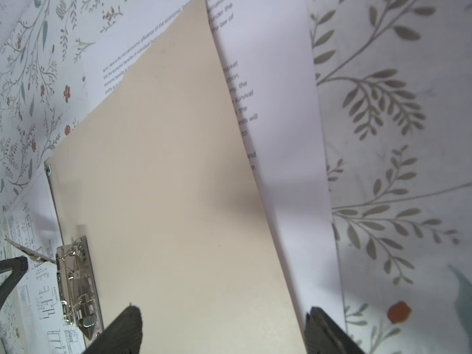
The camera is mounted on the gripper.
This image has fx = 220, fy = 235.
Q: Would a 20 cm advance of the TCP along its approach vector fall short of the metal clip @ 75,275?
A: No.
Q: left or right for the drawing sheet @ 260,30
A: Right.
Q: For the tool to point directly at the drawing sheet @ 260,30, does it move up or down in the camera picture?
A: Up.
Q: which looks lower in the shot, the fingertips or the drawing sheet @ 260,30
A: The fingertips.
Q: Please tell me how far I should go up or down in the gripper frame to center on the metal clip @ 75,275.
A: Down: 8.7 cm.
